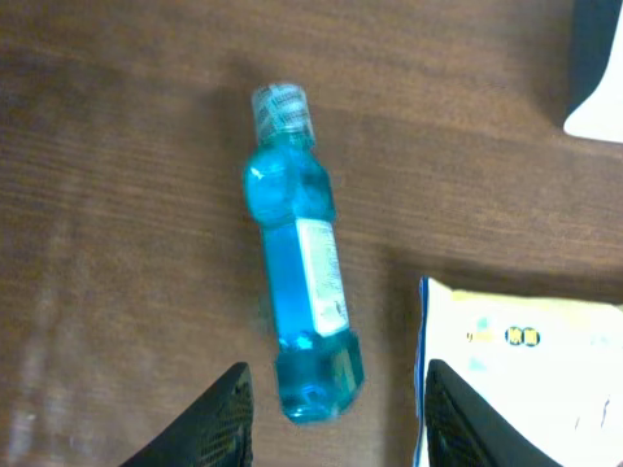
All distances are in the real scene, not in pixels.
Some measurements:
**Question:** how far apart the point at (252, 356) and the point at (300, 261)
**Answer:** 4 inches or so.

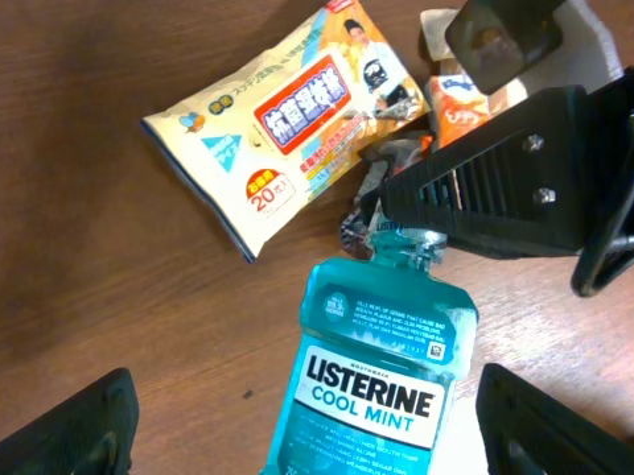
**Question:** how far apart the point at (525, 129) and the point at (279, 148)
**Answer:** 8 inches or so.

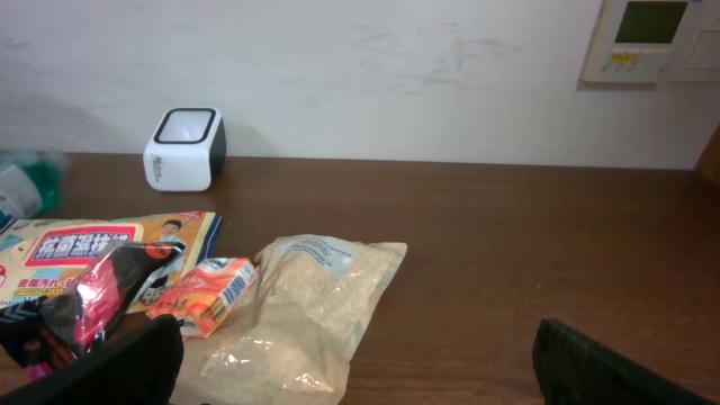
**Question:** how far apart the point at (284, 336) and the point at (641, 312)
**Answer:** 13 inches or so.

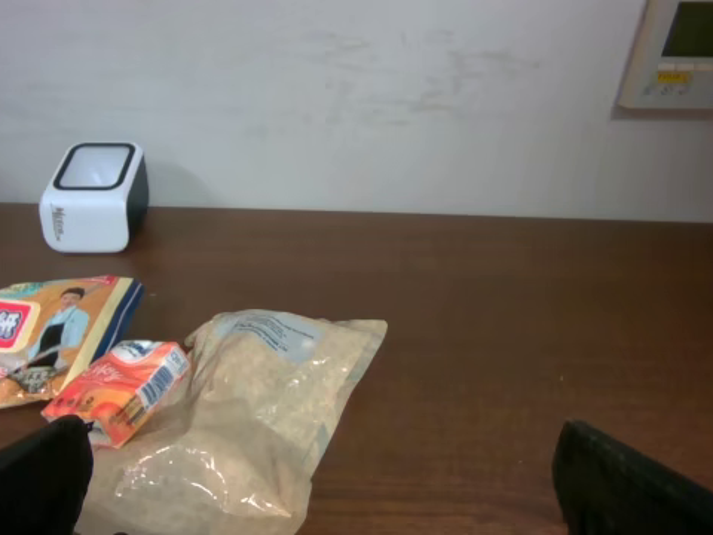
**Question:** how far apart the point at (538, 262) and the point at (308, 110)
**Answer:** 12 inches or so.

